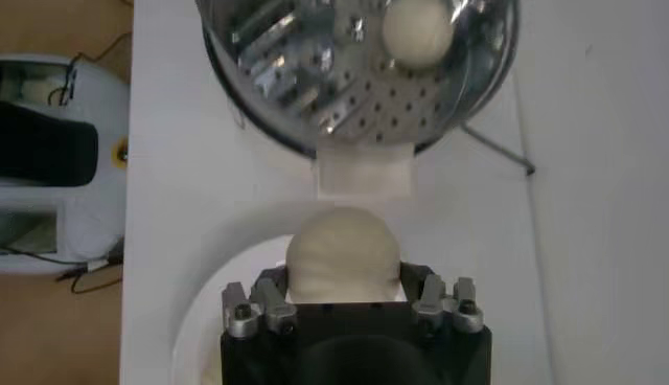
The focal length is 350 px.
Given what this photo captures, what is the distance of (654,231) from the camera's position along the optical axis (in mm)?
399

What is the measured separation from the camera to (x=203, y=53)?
0.487 meters

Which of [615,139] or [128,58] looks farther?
[128,58]

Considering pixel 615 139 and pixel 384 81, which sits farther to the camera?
pixel 615 139

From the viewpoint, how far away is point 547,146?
539mm

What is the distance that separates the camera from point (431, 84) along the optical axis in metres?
0.373

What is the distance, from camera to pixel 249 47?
339 millimetres

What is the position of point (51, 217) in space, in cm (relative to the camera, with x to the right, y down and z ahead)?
(-78.1, 5.0, 93.3)

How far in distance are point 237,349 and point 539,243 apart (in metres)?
0.545

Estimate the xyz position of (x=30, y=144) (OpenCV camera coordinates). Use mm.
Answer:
(-690, -121, 768)

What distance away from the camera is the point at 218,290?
0.423 m

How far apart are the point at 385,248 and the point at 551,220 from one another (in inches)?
16.65

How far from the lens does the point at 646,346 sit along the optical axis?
0.411 metres

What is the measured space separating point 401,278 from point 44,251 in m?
1.024

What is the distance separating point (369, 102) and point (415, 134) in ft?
0.194

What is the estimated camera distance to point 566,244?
1.678 ft

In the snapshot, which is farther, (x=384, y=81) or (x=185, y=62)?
(x=185, y=62)

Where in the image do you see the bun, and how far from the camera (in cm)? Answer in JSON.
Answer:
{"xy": [344, 252], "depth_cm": 22.9}
